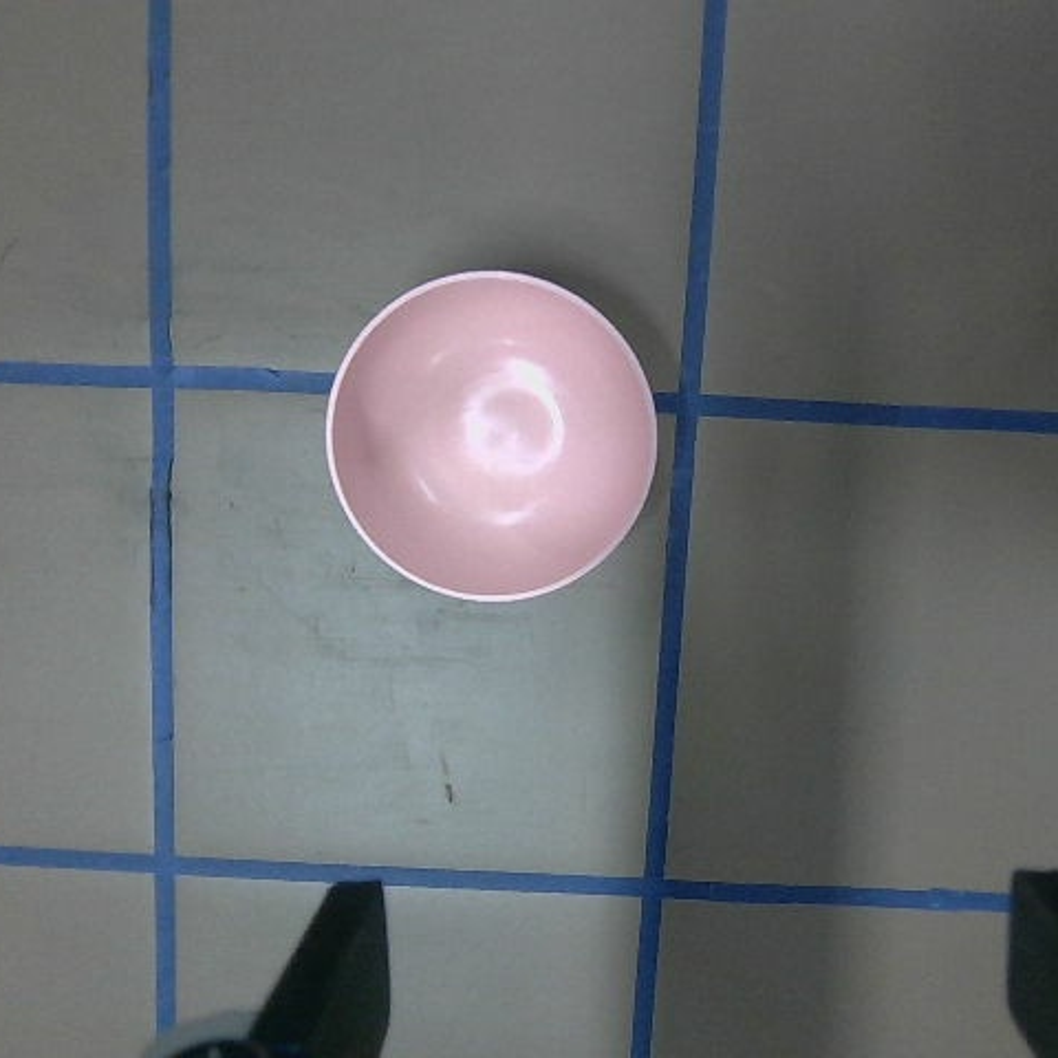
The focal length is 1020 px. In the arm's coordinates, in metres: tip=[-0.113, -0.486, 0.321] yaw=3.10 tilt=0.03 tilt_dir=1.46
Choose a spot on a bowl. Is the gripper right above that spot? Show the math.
Bowl: at (488, 424)
Spot straight below the gripper: (638, 560)
Error right in the image ≈ -0.069 m
Error up in the image ≈ 0.064 m
Image right, in the arm's axes = (cos(yaw), sin(yaw)) = (cos(3.10), sin(3.10)) = (-0.999, 0.042)
Image up, in the arm's axes = (-sin(yaw), cos(yaw)) = (-0.042, -0.999)
Move = error right × image right + error up × image up = -0.069 × (-0.999, 0.042) + 0.064 × (-0.042, -0.999) = (0.066, -0.067) m
Goal = tip + move = (-0.113, -0.486) + (0.066, -0.067) = (-0.047, -0.553) m
Distance to move = √(0.066² + (-0.067)²) = 0.094 m
Lined up (within 0.02 m)? 0.094 ≥ 0.02, so no
